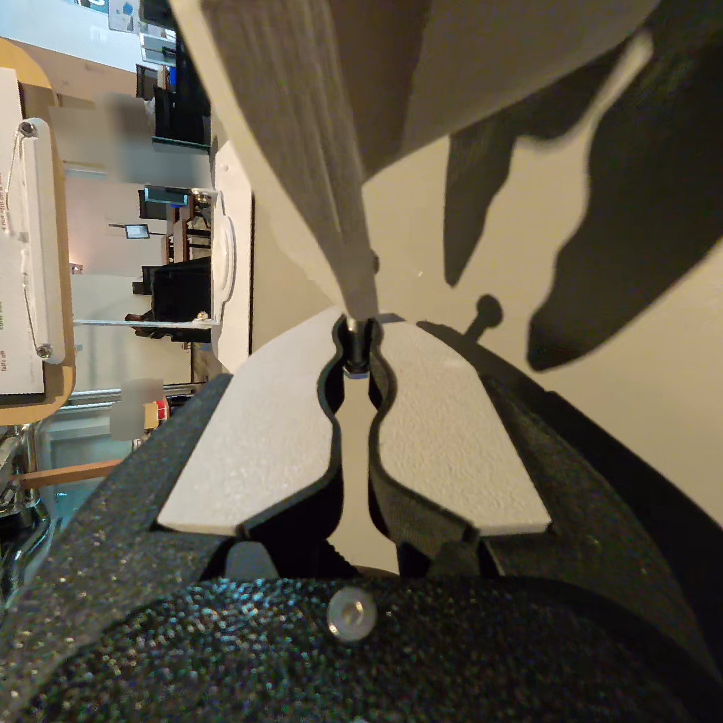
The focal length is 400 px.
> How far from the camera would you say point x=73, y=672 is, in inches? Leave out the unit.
1.8
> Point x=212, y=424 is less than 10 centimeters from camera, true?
Yes
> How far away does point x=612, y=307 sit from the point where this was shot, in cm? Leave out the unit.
9.2
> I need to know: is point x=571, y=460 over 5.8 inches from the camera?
No
